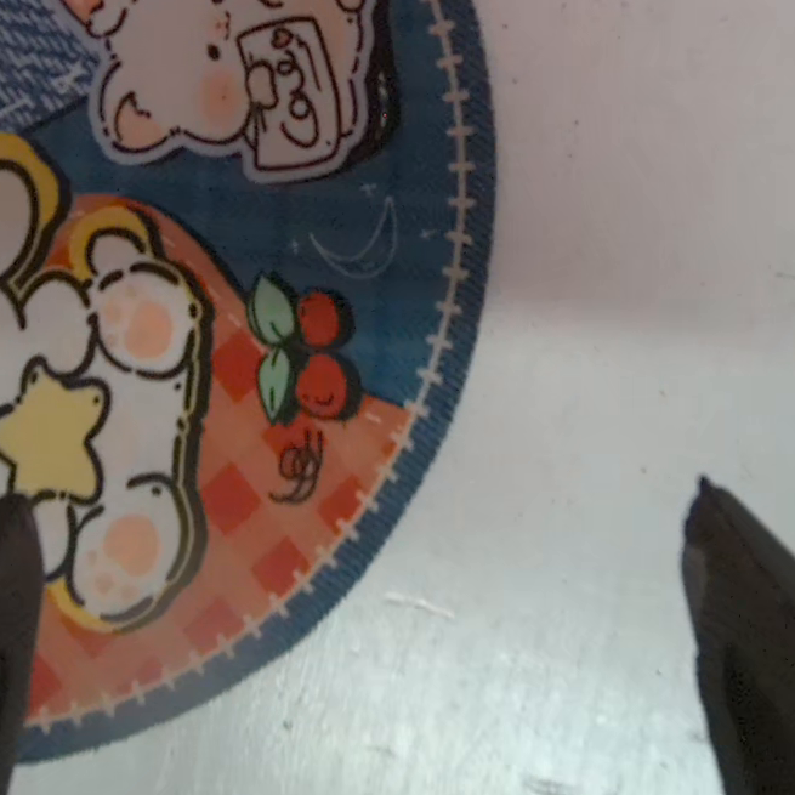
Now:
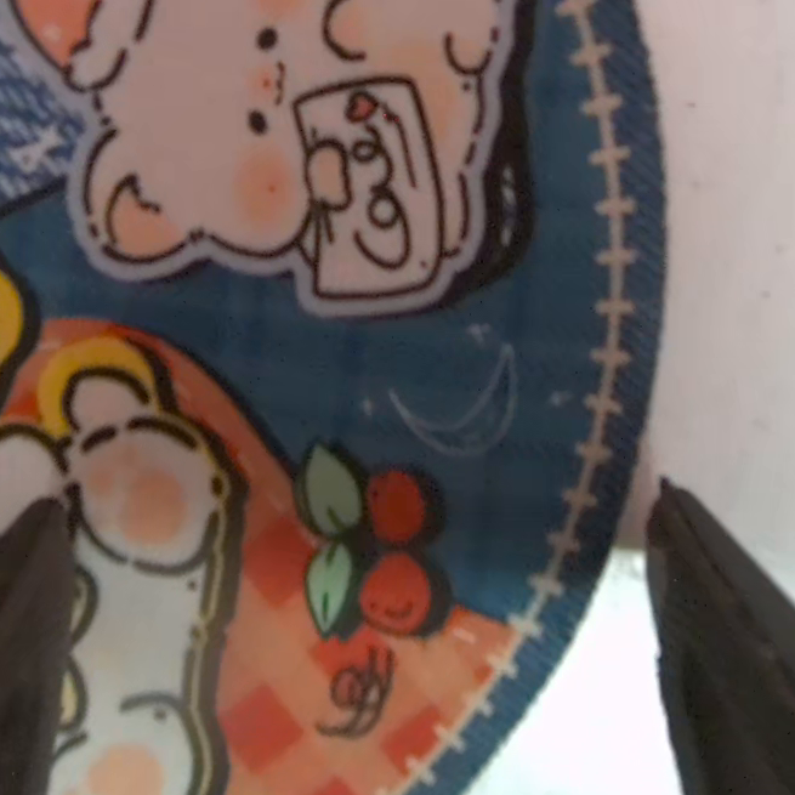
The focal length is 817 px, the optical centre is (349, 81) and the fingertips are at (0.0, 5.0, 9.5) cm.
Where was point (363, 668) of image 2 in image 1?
[302, 447]
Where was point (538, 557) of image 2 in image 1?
[422, 354]
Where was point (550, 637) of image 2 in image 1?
[435, 417]
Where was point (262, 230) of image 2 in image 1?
[218, 125]
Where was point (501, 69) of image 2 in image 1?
[373, 8]
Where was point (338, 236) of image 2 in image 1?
[269, 126]
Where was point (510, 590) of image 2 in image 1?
[404, 380]
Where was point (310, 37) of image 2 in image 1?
out of view
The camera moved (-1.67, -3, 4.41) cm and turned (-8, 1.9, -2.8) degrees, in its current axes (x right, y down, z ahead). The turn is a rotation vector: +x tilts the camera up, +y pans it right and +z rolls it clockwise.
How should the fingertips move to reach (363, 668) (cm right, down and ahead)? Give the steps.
Match in image 1: (302, 447)
Lens distortion: small
Corrected for the turn = (302, 447) rotated by (8, -1.9, 2.8) degrees = (263, 315)
Parallax in y = 315 - 668 = -353 px
Pixels from centre = 315 - 81 = 234 px
Depth = (focal length · move down - pixels from centre · move ahead) / parallax = (817 · (-3) - 234 · 4.41) / (-353) = (-2451 - 1031.94) / (-353) = -3482.94 / (-353) = 9.9 cm
Right of the camera ≈ 0.2 cm
Down from the camera ≈ 6.6 cm
Offset = (right, down, depth) - fingertips = (0.2, 6.6, 9.9) - (0.0, 5.0, 9.5) = (0.2, 1.6, 0.4) cm
If I closed now, would that point be between the fingertips? maybe
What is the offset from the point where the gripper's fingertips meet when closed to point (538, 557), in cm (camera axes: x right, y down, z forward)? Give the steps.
Match in image 1: (422, 354)
Lens distortion: small
Corrected for the turn = (422, 354) rotated by (8, -1.9, 2.8) degrees = (382, 234)
Parallax in y = 234 - 557 = -323 px
Pixels from centre = 234 - 81 = 153 px
Depth = (focal length · move down - pixels from centre · move ahead) / parallax = (817 · (-3) - 153 · 4.41) / (-323) = (-2451 - 674.73) / (-323) = -3125.73 / (-323) = 9.7 cm
Right of the camera ≈ 2.2 cm
Down from the camera ≈ 5.3 cm
Offset = (right, down, depth) - fingertips = (2.2, 5.3, 9.7) - (0.0, 5.0, 9.5) = (2.2, 0.3, 0.2) cm
If I closed now, would that point be between the fingertips? maybe
